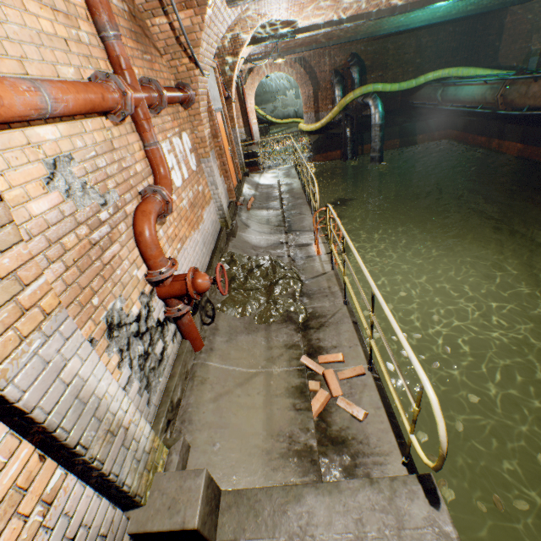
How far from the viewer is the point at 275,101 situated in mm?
25469

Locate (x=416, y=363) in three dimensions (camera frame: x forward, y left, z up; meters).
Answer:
(1.85, -1.00, -0.64)

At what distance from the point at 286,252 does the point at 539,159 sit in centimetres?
1250

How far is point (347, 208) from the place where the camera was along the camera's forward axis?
738 inches

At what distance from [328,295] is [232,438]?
2664 millimetres

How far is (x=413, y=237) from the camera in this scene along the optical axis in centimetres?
1566

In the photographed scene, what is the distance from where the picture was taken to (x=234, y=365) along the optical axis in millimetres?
3418

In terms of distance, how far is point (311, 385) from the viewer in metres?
3.24

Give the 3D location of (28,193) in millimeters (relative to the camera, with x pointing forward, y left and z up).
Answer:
(1616, 1447, 462)

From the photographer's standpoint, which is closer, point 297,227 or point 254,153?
point 297,227

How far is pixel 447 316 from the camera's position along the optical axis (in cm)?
1056

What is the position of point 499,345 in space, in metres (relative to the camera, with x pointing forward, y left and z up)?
(8.98, -7.59, -2.48)

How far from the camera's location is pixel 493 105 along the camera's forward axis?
10609 mm

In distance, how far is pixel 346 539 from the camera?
1948 mm

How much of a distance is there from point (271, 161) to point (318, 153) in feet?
9.71

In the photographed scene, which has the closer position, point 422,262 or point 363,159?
point 422,262

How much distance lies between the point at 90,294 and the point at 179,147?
3139 millimetres

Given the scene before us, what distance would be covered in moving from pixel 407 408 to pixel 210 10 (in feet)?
32.0

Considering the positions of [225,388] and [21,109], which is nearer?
[21,109]

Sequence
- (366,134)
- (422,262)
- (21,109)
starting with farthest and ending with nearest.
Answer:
1. (366,134)
2. (422,262)
3. (21,109)

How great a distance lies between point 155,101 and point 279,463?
13.6ft

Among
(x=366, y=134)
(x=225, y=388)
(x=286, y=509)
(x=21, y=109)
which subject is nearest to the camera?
(x=21, y=109)

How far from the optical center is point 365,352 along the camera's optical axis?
3543mm
